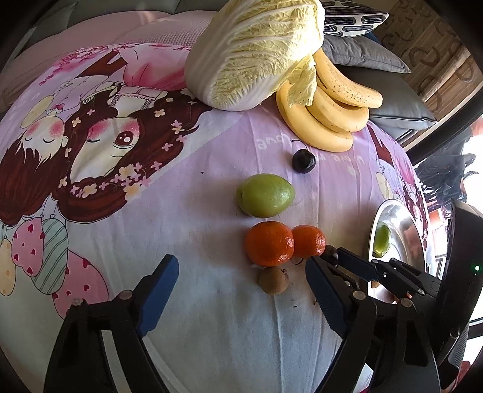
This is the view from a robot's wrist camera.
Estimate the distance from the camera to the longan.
It's about 13.8 cm away.
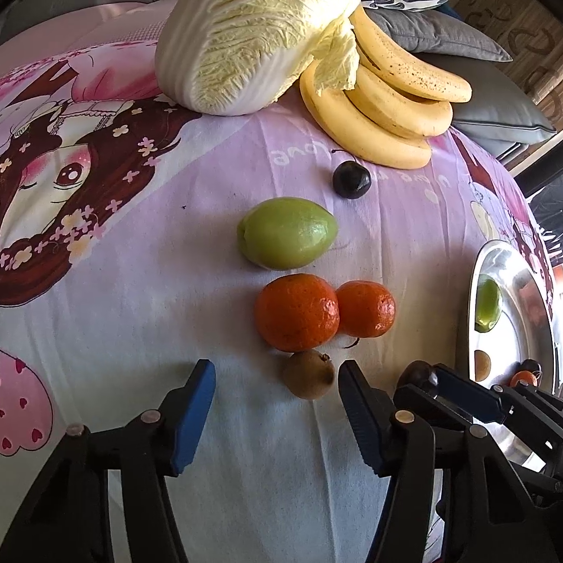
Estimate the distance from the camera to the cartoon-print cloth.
It's about 11.9 cm away.
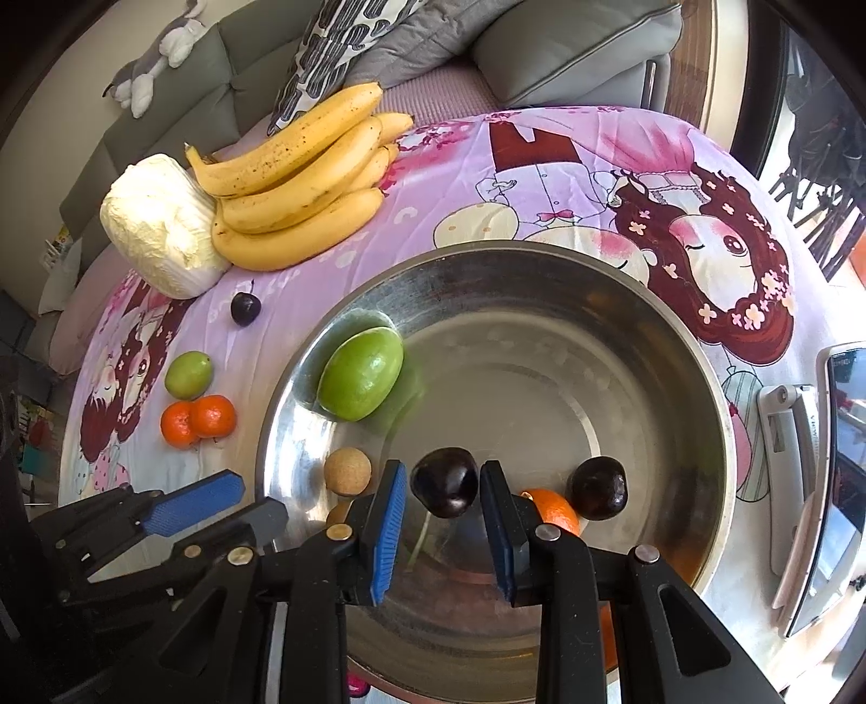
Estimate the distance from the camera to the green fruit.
It's about 16.5 cm away.
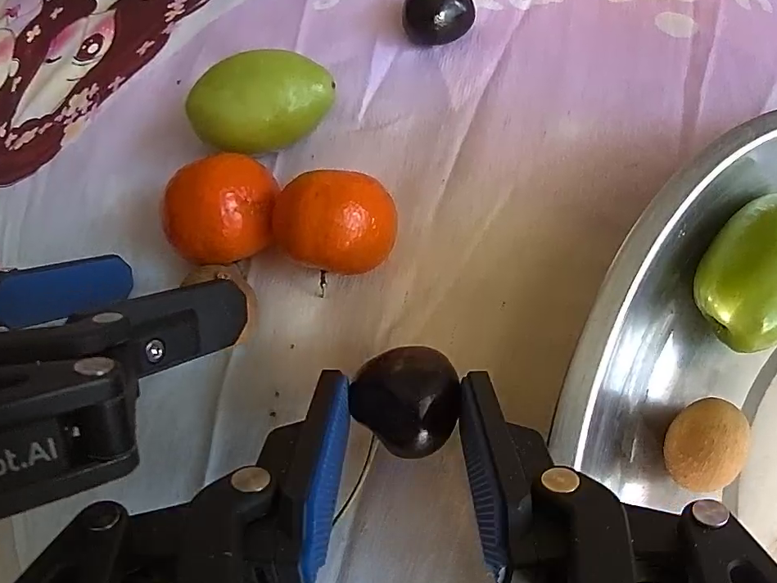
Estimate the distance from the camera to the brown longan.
It's about 10.5 cm away.
